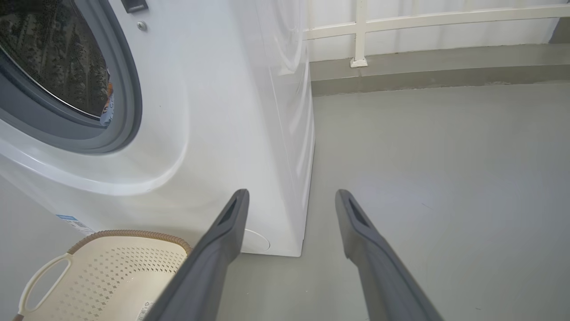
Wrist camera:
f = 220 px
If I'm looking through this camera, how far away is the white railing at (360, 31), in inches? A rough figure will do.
31
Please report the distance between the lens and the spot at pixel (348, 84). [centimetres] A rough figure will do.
85
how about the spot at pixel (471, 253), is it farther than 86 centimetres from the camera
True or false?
false
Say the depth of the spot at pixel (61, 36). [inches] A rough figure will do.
17
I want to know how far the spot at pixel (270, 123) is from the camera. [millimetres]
223
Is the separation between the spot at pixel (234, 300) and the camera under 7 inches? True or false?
false
